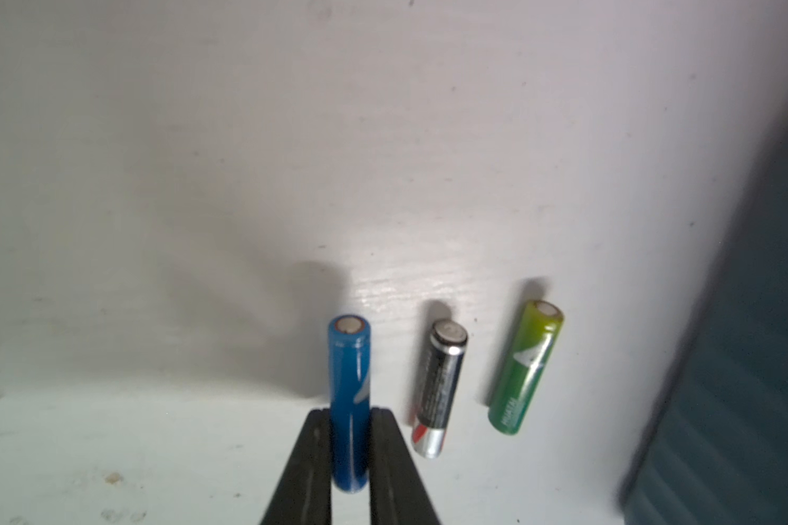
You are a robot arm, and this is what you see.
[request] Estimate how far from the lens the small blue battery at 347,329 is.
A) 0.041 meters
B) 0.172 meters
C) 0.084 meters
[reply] C)
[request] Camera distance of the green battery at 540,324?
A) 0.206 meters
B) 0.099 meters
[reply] B)
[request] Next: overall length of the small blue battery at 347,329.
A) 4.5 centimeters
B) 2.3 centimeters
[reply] A)
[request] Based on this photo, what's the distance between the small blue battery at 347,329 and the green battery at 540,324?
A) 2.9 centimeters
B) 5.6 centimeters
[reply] B)
